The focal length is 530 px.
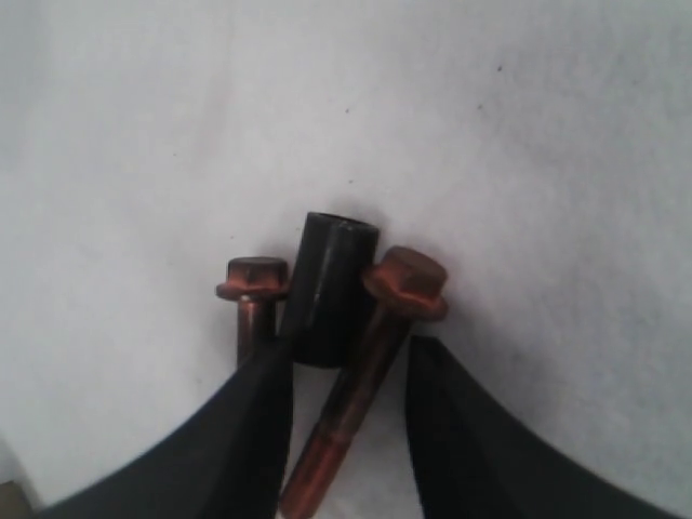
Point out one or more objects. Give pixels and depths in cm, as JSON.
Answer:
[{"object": "black sleeve", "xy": [330, 288], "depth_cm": 11.3}, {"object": "copper bolt", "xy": [374, 363], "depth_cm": 11.2}, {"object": "white table", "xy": [541, 161], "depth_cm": 11.3}, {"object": "white bench", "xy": [541, 129], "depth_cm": 11.3}]

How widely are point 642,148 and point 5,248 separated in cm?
20.3

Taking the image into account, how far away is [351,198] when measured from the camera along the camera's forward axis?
0.436ft

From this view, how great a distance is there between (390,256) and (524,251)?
0.029 m

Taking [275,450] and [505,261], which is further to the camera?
[505,261]

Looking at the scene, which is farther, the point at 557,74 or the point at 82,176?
the point at 82,176

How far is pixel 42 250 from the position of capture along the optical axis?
0.186 meters

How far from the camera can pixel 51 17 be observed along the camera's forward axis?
18.5 cm

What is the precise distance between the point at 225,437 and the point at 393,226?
0.066 m

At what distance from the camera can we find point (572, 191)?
11.0 cm

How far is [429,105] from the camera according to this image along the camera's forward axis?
124 millimetres

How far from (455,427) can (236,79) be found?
0.110m

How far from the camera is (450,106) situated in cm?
12.2

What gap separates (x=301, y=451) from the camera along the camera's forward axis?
0.134 m

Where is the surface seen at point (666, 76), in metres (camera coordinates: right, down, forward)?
(0.061, -0.031, 0.103)

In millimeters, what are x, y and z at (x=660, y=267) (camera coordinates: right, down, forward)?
(60, 6, 103)

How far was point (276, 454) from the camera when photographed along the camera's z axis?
0.097 m

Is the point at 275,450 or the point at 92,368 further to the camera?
the point at 92,368
